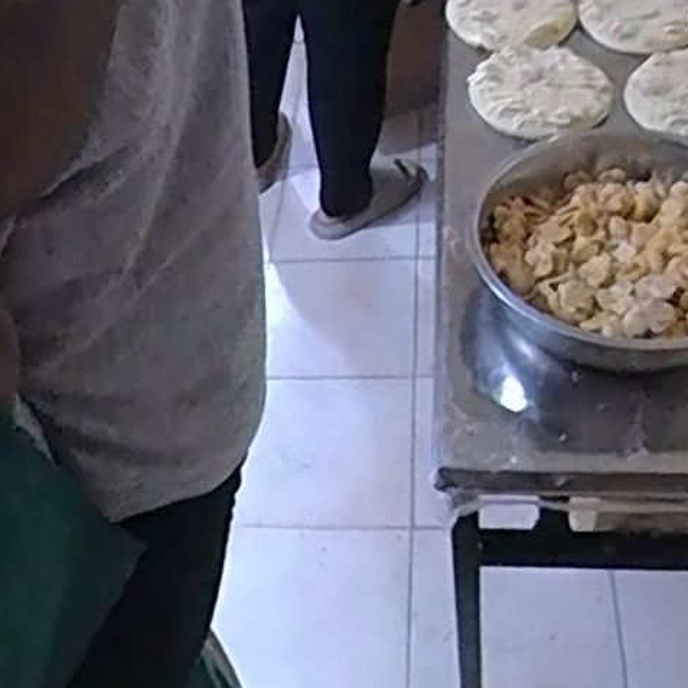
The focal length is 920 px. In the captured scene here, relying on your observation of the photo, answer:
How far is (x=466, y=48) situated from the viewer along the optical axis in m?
1.055

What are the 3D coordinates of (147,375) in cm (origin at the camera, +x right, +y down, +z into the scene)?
(-6.1, 1.0, 28.6)

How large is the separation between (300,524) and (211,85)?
127.4 centimetres

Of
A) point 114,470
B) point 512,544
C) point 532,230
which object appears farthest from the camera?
point 512,544

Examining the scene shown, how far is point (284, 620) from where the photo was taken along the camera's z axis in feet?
4.508

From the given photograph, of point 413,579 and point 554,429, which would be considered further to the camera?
point 413,579

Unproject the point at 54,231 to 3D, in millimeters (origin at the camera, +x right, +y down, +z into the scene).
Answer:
(-68, -27, 217)

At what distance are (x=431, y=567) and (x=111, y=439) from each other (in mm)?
1142

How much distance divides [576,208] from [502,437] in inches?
9.45

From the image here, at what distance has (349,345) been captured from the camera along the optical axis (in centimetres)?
176.2

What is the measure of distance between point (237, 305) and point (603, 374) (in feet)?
1.690

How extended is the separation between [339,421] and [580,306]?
2.971 ft

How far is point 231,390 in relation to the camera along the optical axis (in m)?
0.324

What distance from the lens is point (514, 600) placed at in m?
1.371

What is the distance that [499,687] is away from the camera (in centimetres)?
134.8

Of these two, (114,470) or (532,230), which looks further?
(532,230)

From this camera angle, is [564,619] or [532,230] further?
[564,619]

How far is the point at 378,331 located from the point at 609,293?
1.009 meters

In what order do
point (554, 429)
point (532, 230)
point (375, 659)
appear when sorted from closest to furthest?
1. point (554, 429)
2. point (532, 230)
3. point (375, 659)

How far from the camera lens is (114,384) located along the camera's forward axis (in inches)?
11.03

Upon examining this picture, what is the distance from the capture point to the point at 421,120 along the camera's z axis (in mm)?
1969

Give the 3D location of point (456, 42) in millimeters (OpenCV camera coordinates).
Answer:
(133, -355, 1069)

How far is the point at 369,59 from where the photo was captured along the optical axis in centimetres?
171.8
